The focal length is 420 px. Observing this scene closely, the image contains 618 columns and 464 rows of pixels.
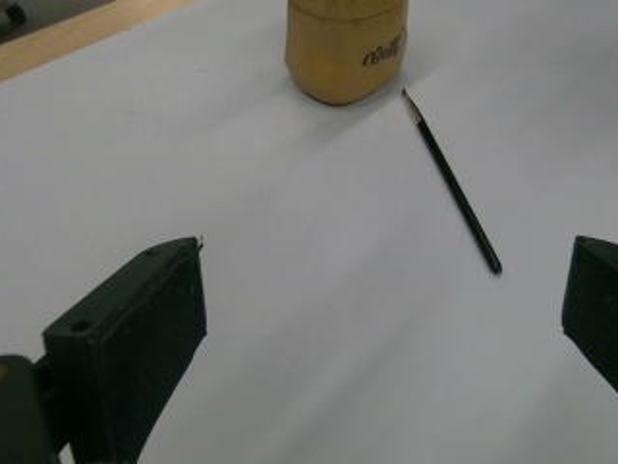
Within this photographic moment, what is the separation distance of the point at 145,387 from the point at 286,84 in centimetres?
26.8

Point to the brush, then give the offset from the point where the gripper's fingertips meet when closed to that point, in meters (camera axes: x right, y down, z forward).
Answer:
(452, 184), offset (0.066, -0.035, 0.126)

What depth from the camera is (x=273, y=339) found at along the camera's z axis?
19.8 cm

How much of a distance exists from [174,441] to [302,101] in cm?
21.9

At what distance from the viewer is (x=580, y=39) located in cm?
31.8

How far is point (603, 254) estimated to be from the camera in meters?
0.07

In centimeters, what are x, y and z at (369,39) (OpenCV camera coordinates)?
(3.7, -11.7, 25.2)

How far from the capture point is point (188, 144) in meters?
0.28

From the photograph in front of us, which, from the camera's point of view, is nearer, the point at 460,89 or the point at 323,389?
the point at 323,389

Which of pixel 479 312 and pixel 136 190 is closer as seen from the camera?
pixel 479 312

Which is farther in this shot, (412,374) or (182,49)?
(182,49)

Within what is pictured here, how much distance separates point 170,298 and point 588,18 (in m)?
0.41

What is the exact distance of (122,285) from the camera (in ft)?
0.25

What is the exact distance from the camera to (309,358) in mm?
191

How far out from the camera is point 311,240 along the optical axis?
22.8 centimetres

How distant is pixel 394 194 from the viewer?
242 millimetres

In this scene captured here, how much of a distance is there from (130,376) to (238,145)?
217 millimetres

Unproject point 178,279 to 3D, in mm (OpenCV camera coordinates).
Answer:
(-25, 9, 84)
